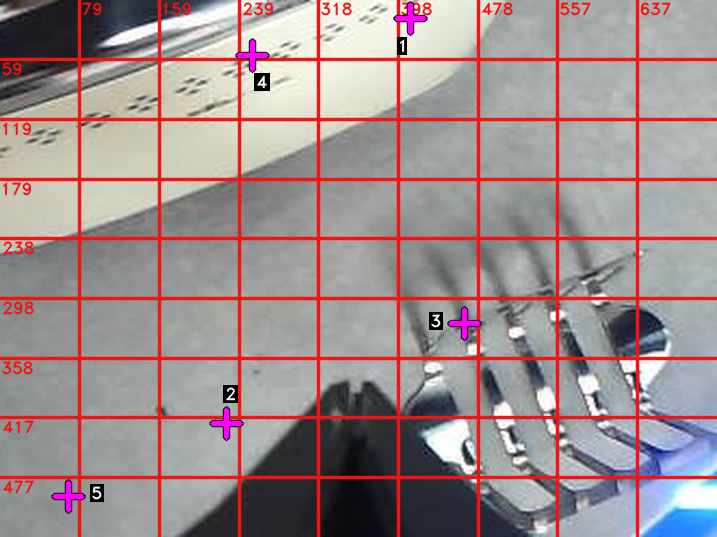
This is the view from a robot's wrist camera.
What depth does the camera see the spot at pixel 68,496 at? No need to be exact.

about 0.38 m

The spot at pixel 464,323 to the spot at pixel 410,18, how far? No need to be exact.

about 0.16 m

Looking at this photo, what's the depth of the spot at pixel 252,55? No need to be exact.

about 0.25 m

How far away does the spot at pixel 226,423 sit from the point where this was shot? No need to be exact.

about 0.39 m

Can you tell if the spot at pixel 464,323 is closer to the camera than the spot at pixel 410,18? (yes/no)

no

